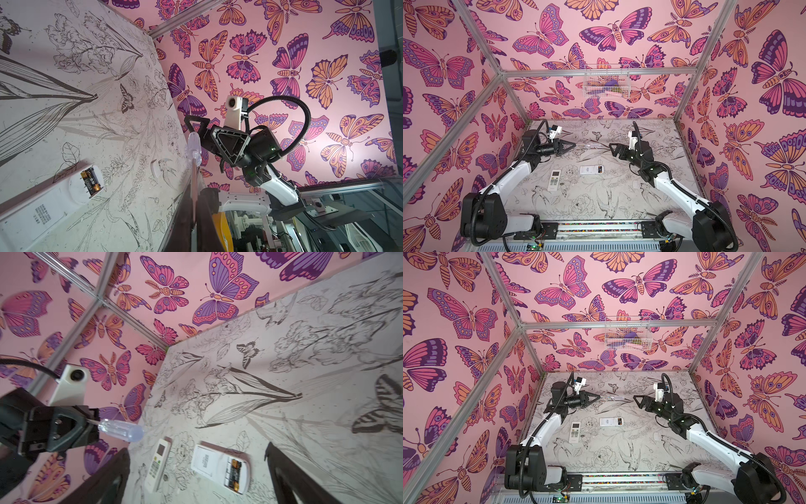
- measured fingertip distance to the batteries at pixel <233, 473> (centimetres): 23.1
